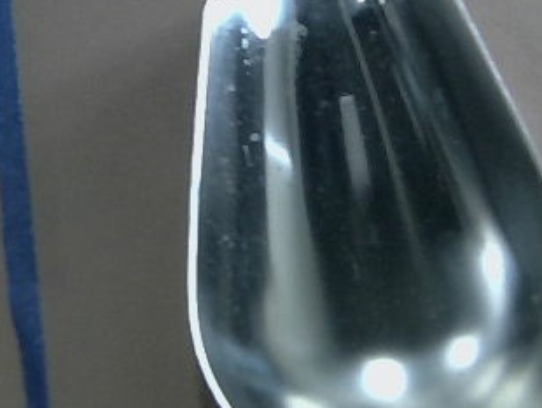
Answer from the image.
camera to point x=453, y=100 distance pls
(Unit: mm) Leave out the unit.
241
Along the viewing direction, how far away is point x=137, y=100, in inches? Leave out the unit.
10.0
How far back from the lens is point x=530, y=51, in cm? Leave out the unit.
25.2
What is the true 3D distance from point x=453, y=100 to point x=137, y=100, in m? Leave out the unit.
0.098
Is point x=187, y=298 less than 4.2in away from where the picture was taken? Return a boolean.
False
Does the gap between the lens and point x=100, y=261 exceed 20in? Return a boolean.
False
